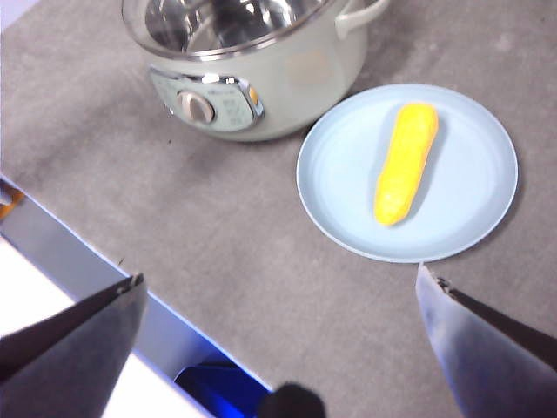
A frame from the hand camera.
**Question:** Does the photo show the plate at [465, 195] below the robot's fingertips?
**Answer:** no

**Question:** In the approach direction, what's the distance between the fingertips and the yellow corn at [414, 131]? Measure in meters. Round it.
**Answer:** about 0.25 m

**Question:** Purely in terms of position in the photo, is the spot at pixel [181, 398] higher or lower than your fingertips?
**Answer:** lower

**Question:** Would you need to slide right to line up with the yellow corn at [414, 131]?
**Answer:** yes

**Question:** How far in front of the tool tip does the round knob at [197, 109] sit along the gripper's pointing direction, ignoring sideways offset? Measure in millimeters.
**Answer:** about 273 mm

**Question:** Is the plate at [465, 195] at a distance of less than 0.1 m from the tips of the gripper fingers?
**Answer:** no

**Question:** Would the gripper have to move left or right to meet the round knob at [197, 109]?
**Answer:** left

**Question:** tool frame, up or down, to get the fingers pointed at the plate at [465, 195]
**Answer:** down

